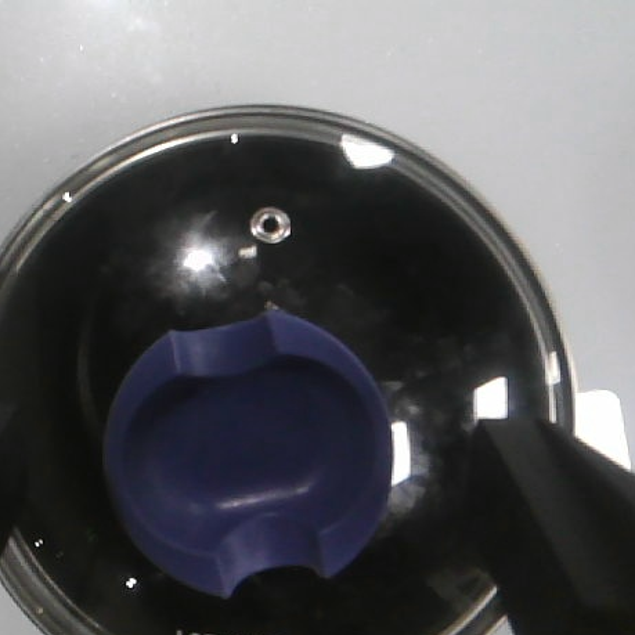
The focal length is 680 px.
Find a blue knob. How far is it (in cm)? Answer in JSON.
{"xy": [249, 448], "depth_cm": 14.8}
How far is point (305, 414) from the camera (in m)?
0.15
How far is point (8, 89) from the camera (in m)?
0.29
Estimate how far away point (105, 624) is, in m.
0.20
